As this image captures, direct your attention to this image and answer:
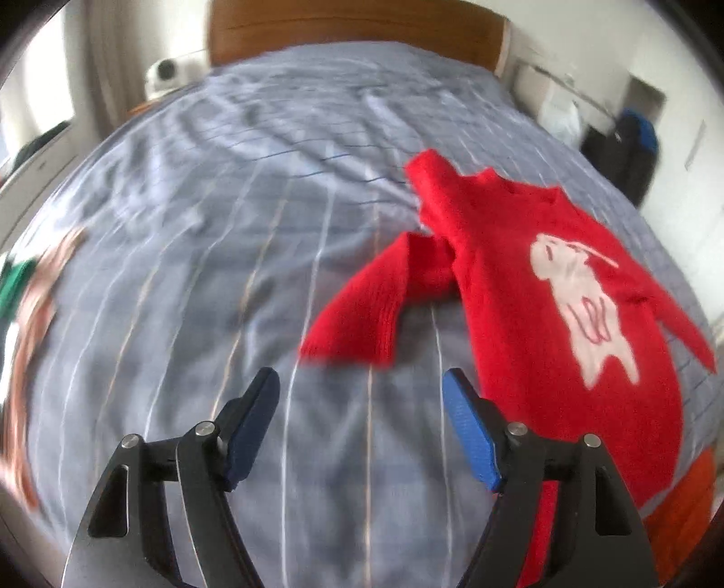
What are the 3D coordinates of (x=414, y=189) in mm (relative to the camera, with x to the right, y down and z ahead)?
(66, -136, 318)

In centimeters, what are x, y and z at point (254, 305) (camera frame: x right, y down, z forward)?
(-7.8, 0.4, 19.8)

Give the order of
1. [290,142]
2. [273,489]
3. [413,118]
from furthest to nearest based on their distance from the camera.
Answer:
[413,118] → [290,142] → [273,489]

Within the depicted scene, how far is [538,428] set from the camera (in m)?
0.159

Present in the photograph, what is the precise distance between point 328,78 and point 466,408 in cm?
107.8

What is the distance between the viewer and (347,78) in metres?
0.775

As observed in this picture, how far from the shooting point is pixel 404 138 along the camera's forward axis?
0.419 m

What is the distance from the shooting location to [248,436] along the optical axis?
0.249 feet

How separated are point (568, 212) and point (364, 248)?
1.216 ft

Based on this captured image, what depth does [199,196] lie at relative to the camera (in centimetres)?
27.2

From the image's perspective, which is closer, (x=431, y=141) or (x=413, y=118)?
(x=431, y=141)

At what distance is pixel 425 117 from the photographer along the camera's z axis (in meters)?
0.539

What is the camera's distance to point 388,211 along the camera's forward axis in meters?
0.285

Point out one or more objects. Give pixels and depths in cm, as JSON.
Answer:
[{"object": "grey striped bed cover", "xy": [226, 226], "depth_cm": 24.6}, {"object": "small red knitted sweater", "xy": [521, 290], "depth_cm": 23.0}]

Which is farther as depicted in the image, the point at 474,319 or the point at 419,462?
the point at 474,319

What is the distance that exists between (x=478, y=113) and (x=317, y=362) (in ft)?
2.918

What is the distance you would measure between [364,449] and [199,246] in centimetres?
21.9

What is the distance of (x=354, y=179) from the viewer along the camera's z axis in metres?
0.313
